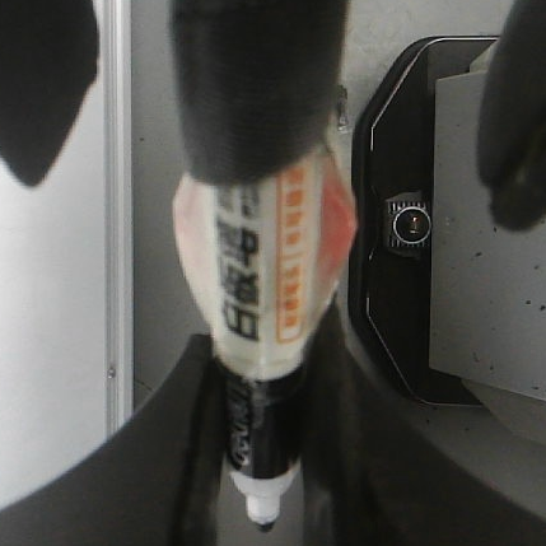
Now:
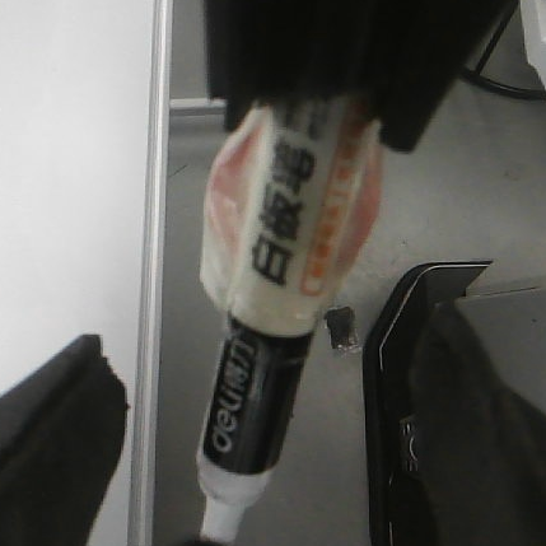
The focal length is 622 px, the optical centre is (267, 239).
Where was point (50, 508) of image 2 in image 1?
on the gripper
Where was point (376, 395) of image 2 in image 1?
[363, 176]
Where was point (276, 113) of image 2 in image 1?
moved
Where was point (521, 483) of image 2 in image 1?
on the gripper
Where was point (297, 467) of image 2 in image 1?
hidden
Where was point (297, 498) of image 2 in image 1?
hidden
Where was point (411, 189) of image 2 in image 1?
out of view
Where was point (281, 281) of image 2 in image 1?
moved
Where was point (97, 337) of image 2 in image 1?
on the gripper
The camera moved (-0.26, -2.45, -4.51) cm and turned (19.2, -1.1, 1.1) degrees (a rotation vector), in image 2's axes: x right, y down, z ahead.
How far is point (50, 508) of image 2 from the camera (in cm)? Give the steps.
Match in image 1: it moves with the camera, so can't triangulate
Estimated depth ≈ 8.6 cm
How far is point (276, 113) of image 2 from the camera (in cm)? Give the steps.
Match in image 1: it moved, so can't triangulate
Estimated depth ≈ 8.8 cm
